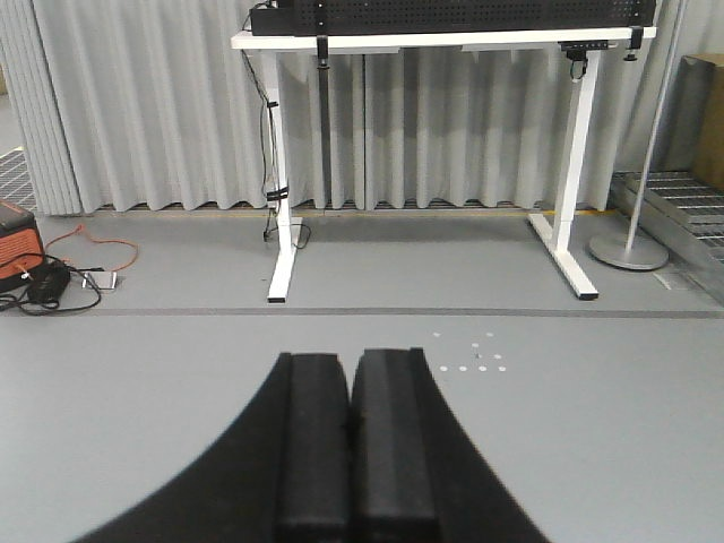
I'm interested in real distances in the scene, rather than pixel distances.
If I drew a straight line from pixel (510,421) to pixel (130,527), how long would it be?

4.6ft

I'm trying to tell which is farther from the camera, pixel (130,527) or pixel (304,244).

Pixel (304,244)

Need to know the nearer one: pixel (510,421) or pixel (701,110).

Pixel (510,421)

